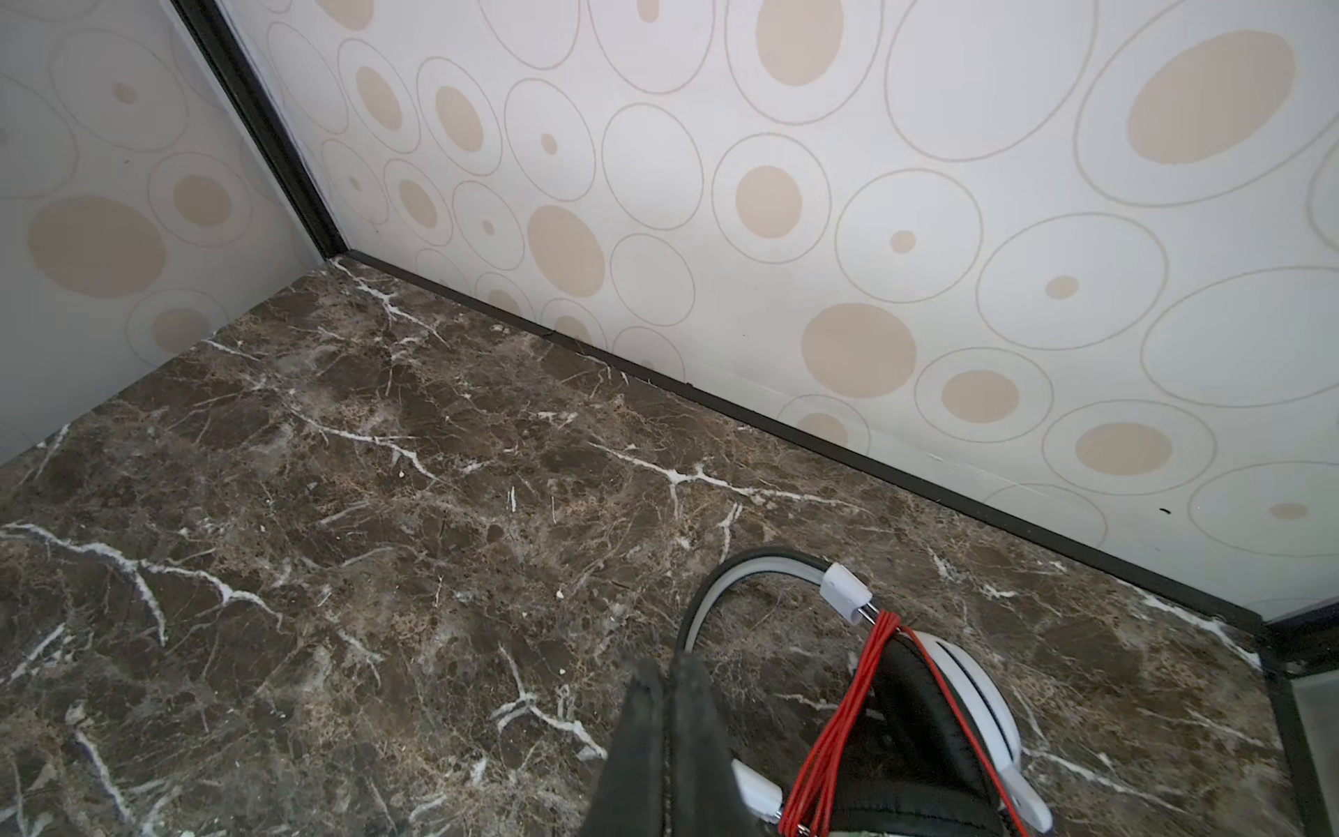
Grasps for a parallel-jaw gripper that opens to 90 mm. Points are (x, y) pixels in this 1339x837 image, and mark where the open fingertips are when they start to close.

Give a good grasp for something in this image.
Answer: [[757, 594], [776, 542]]

